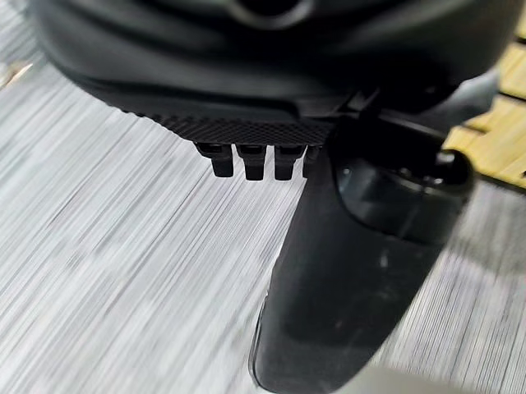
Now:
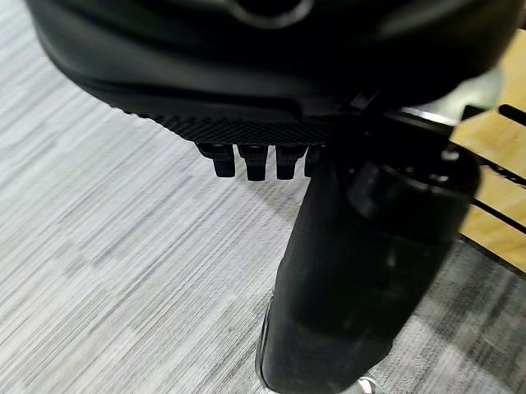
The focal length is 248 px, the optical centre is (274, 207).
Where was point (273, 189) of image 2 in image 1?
hidden
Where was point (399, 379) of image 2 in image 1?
hidden
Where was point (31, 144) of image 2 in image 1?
[9, 156]
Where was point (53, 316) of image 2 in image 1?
[65, 305]
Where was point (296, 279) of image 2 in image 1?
on the gripper
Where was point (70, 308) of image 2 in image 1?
[81, 293]
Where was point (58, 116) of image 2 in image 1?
[32, 126]
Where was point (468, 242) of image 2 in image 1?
hidden
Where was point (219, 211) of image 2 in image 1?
[212, 180]
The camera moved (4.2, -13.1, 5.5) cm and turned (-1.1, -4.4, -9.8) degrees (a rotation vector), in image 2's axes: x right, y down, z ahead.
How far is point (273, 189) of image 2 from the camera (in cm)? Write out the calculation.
Match in image 1: hidden, so can't triangulate
Depth by eye: about 69.4 cm
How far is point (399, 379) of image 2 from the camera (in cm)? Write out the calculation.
Match in image 1: hidden, so can't triangulate
Depth by eye: about 49.4 cm
